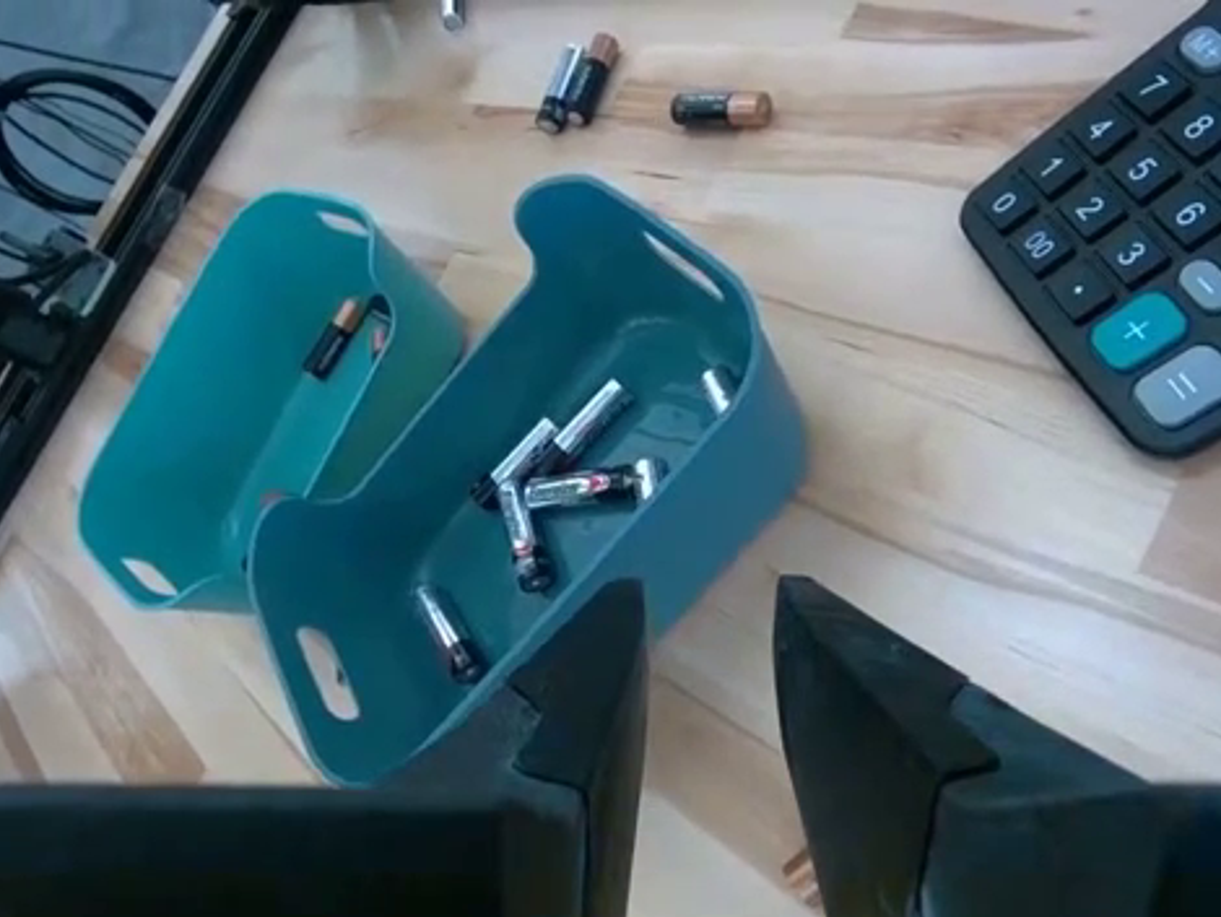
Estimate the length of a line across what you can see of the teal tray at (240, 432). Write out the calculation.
True span ≈ 20.7 cm
Opposite edges: (113, 579), (387, 240)
Apparent span = √((387 − 113)² + (579 − 240)²) = 436 px
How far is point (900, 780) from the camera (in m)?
0.069
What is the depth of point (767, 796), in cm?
26.9
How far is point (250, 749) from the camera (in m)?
0.415
